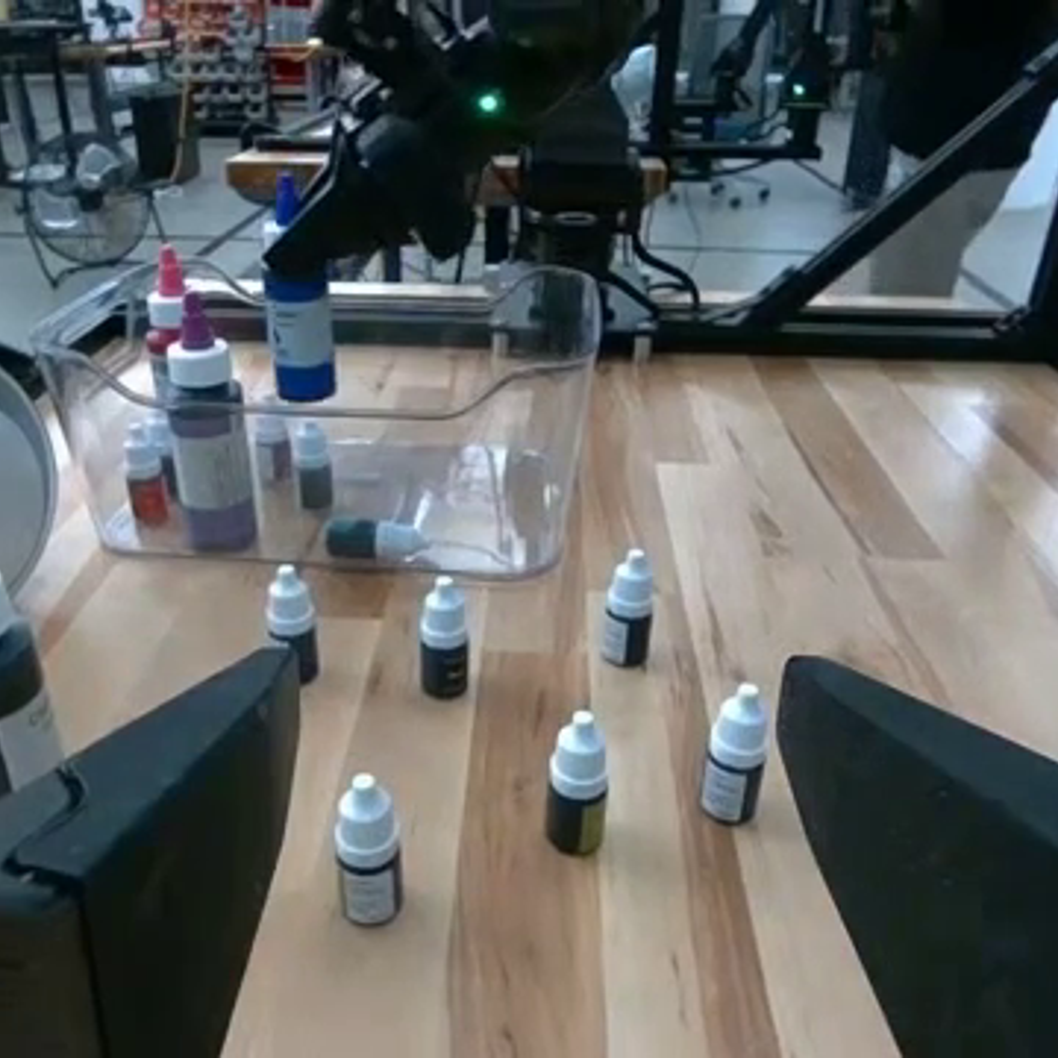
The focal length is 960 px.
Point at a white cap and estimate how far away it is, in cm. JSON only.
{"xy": [368, 824], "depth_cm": 26.5}
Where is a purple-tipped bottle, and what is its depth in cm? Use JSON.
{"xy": [207, 424], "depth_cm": 42.8}
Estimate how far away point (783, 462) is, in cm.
56.4
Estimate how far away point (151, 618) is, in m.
0.409
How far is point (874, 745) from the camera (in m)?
0.085
